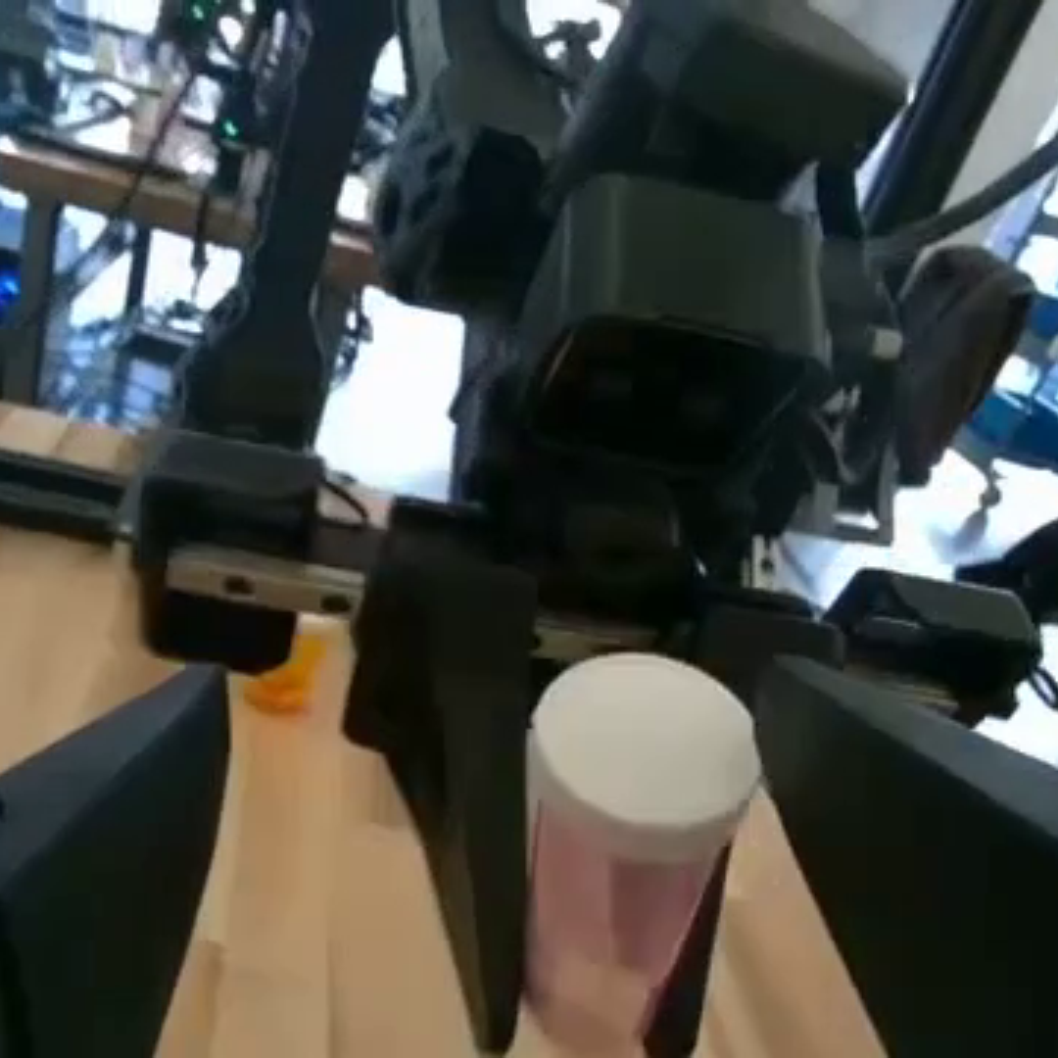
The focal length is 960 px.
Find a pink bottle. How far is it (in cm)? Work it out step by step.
Pixel: (642, 739)
Edge pixels: (534, 854), (722, 856)
Apparent size = sqrt((722 - 534)^2 + (856 - 854)^2) = 188 px
Real size ≈ 2.3 cm
Depth = focal length * real size / apparent size = 960 * 2.3 / 188 = 11.7 cm
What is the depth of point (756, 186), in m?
0.211
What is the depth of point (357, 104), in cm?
49.5
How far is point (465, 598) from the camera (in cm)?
16.8
